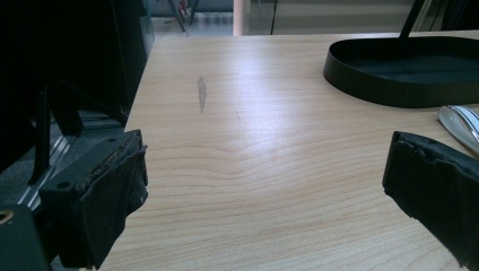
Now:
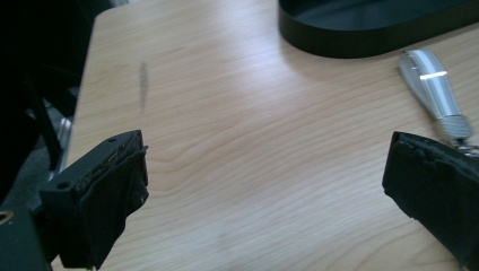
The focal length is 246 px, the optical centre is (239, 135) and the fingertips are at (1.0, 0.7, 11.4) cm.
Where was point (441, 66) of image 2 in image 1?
out of view
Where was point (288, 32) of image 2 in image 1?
[334, 76]
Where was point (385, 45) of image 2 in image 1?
[425, 100]
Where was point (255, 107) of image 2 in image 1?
[311, 126]
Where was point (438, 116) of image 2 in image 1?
out of view
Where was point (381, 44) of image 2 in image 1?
[421, 98]
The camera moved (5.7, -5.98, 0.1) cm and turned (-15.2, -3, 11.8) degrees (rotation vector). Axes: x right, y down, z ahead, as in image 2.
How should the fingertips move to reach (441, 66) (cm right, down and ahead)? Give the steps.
Same point in image 1: out of view, so can't triangulate
Estimated depth ≈ 18.6 cm
Right of the camera ≈ 15.4 cm
Down from the camera ≈ -5.3 cm
From the fingertips = (right, down, depth) - fingertips = (15.4, -5.3, 18.6) - (1.0, 0.7, 11.4) = (14.4, -6.0, 7.2) cm
Between the fingers? no
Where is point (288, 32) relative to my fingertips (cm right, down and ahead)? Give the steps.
Same point in image 1: (334, 76)
Lens distortion: small
With the camera's turn undone = (334, 76) rotated by (15.2, 3, -11.8) degrees = (338, -25)
Shift in y = -25 - 32 = -57 px
Pixels from centre = -25 - 135 = -160 px
Depth = (focal length * move down - pixels from centre * move ahead) / shift = (246 * (-5.98) - (-160) * 0.1) / (-57) = (-1471.08 - (-16)) / (-57) = -1455.08 / (-57) = 25.5 cm
Right of the camera ≈ 5.1 cm
Down from the camera ≈ -10.8 cm
From the fingertips = (right, down, depth) - fingertips = (5.1, -10.8, 25.5) - (1.0, 0.7, 11.4) = (4.1, -11.5, 14.1) cm
Between the fingers? no
